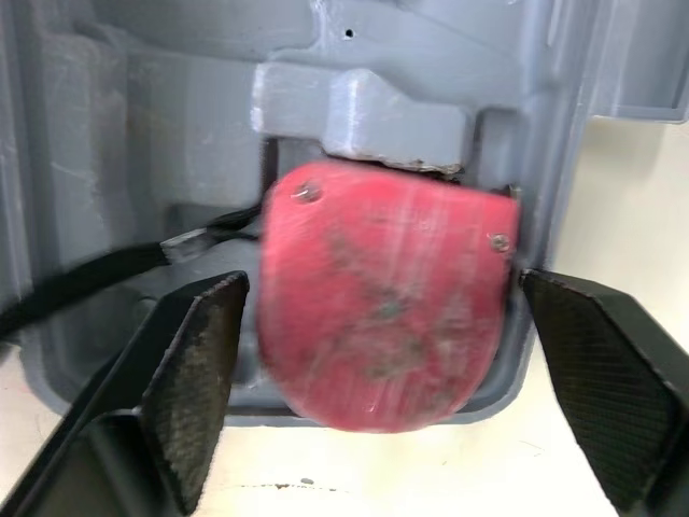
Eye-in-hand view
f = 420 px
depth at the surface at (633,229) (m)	0.12
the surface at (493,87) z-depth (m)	0.10
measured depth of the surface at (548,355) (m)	0.09
